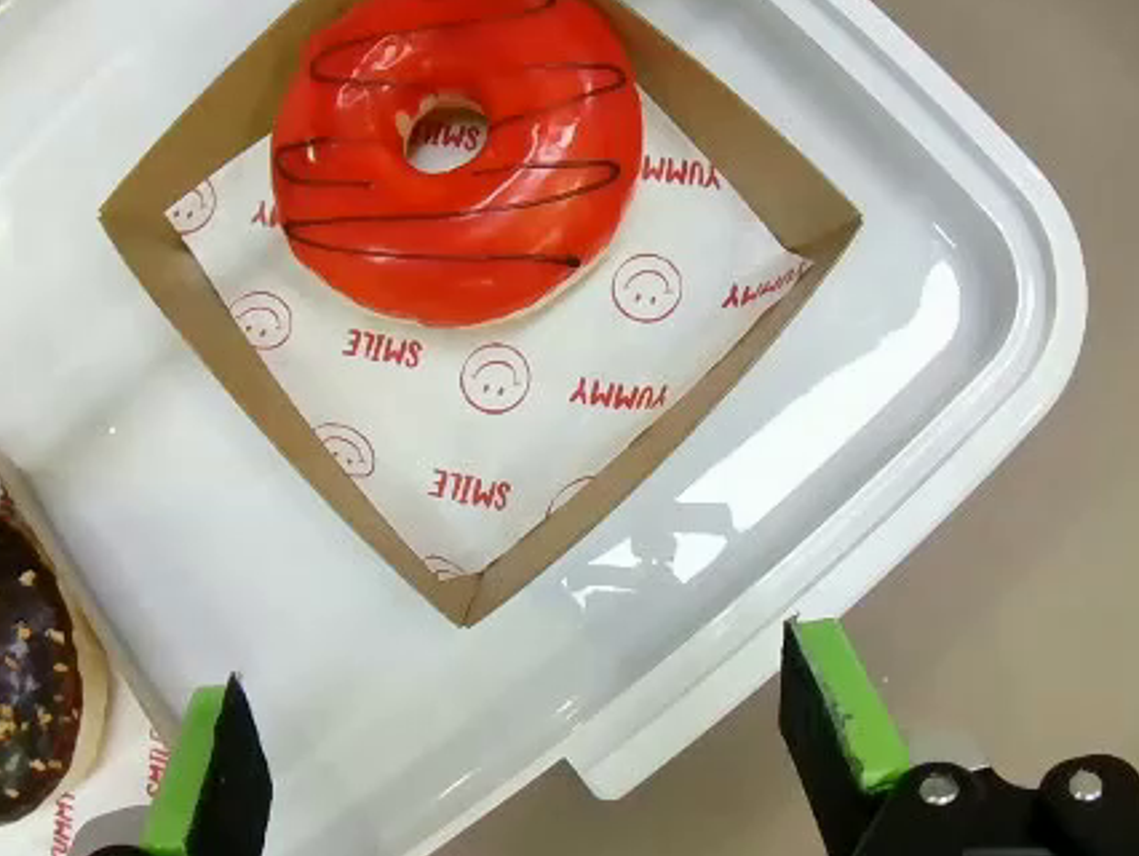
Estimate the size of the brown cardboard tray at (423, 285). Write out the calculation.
True span ~ 13.8 cm
Edge pixels: (272, 437), (669, 40)
Span in pixels = sqrt((669 - 272)**2 + (437 - 40)**2) = 561 px
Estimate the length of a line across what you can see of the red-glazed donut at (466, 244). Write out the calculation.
True span ~ 8.9 cm
Edge pixels: (274, 147), (640, 147)
Span in pixels = 640 - 274 = 366 px
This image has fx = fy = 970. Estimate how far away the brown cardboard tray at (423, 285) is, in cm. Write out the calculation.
Depth = focal length * true span / span in pixels = 970 * 13.8 / 561 = 23.9 cm
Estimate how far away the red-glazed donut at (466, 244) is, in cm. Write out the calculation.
Depth = focal length * true span / span in pixels = 970 * 8.9 / 366 = 23.6 cm
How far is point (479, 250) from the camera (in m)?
0.216
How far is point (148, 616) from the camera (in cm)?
24.9
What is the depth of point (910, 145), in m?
0.221
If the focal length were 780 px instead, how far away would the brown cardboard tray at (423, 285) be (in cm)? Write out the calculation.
Depth = focal length * true span / span in pixels = 780 * 13.8 / 561 = 19.2 cm
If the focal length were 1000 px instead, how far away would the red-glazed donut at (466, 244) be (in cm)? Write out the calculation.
Depth = focal length * true span / span in pixels = 1000 * 8.9 / 366 = 24.3 cm
